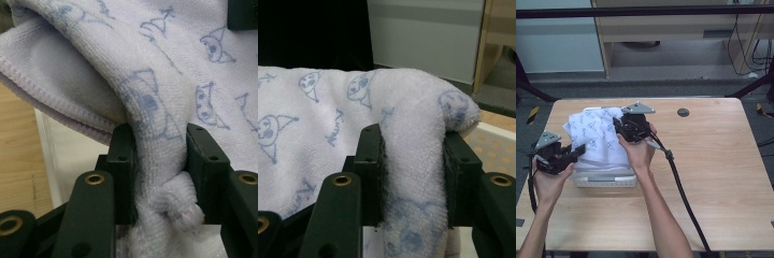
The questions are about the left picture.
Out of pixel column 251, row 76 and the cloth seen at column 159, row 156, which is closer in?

The cloth seen at column 159, row 156

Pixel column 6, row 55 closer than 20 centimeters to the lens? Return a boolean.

True

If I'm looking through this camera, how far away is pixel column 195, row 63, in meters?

~0.138 meters

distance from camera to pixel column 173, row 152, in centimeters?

~8.9 centimeters

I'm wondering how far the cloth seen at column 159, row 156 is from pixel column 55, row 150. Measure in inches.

~8.4 inches

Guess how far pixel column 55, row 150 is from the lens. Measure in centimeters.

~27.6 centimeters

